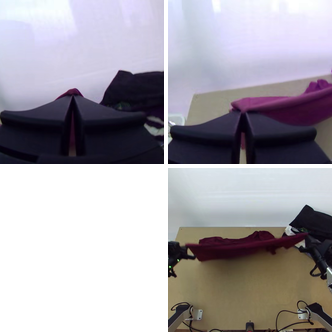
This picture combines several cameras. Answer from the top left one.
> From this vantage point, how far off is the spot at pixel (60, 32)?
That's 0.466m.
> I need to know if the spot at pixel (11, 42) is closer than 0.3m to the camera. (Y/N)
N
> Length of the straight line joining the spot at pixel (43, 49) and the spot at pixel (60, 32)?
Just about 0.134m.
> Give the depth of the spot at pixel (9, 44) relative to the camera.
Close to 0.496m.
